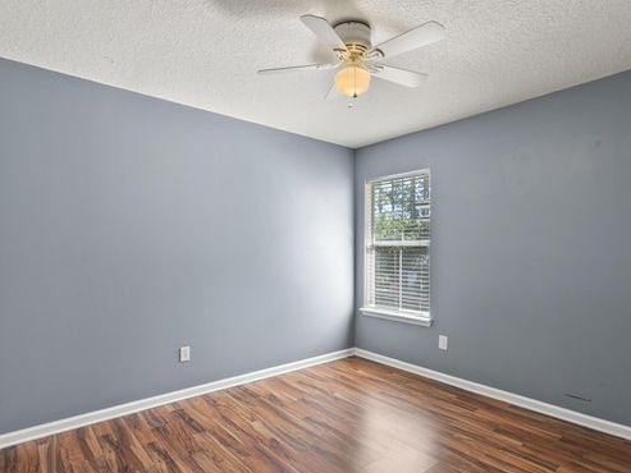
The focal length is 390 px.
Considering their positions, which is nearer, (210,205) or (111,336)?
(111,336)

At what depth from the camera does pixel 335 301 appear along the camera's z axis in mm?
4436

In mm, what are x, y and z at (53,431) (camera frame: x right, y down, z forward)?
(-1770, 1324, 2729)

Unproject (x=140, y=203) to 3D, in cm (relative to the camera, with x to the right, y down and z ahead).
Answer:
(-137, -25, 315)

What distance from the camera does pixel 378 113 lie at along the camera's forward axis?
345 centimetres

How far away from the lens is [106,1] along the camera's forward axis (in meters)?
2.03

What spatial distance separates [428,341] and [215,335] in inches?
79.4

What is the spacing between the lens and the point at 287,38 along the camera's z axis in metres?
2.31

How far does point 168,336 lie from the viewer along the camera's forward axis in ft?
10.7

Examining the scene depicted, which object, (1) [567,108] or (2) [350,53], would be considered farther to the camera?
(1) [567,108]

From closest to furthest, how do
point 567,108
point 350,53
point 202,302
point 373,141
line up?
point 350,53 → point 567,108 → point 202,302 → point 373,141

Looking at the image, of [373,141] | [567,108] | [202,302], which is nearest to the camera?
[567,108]

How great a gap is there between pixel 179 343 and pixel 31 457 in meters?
1.14

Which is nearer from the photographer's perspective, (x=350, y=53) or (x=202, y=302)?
(x=350, y=53)

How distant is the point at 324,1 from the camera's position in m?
1.96

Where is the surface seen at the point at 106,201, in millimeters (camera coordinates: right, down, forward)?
(-1545, -261, 3004)

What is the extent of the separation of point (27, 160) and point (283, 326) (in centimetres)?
248

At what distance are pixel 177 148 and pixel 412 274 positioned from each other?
8.36 feet

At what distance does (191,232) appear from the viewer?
3.41 m

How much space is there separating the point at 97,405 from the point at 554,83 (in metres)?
4.10

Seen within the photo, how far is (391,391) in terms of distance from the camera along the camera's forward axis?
3.38m

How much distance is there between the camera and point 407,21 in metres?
2.09

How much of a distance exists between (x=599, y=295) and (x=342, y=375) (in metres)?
2.32
